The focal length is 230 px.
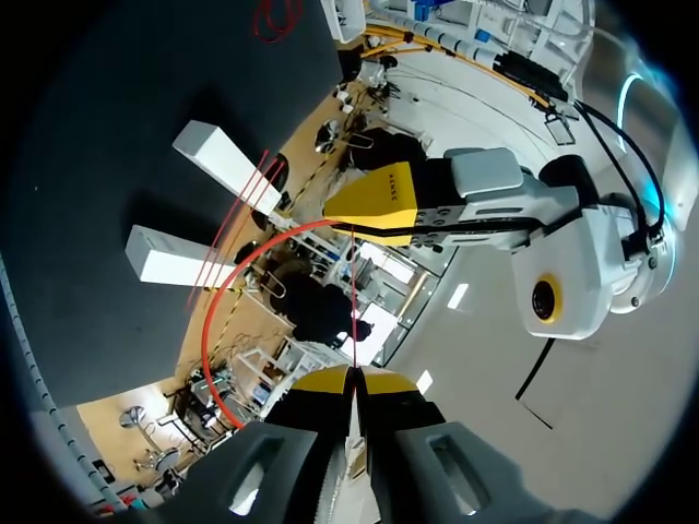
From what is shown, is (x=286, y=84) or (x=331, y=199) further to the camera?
(x=286, y=84)

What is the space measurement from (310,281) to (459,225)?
1714 mm

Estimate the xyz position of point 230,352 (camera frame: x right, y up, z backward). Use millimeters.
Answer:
(-1623, -1110, -2547)

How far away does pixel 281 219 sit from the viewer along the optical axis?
1.717 metres

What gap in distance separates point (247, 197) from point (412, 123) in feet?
10.305

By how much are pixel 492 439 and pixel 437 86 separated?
11.201 feet

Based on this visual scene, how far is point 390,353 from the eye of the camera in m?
5.719

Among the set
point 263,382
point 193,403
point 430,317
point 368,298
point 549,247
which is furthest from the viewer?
point 430,317

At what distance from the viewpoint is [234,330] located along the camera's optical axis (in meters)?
2.395

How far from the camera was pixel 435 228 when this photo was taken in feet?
0.389

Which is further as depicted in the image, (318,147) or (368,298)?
(368,298)

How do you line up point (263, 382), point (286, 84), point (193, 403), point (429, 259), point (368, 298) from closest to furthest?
1. point (286, 84)
2. point (193, 403)
3. point (368, 298)
4. point (263, 382)
5. point (429, 259)

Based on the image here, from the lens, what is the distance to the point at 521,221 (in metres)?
0.103

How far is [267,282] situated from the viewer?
1.707 metres

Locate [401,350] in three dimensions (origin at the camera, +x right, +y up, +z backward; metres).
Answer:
(1.199, -2.185, -5.644)

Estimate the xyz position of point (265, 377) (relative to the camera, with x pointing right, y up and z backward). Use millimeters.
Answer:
(-1193, -1470, -2660)

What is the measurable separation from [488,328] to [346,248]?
2.149m

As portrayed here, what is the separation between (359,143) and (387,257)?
4.375m

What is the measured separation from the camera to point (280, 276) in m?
1.708

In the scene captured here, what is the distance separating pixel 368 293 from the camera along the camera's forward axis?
3327 mm

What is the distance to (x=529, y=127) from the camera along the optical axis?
4.958 ft

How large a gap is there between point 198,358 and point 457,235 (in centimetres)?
267.5

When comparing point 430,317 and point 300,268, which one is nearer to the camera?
point 300,268
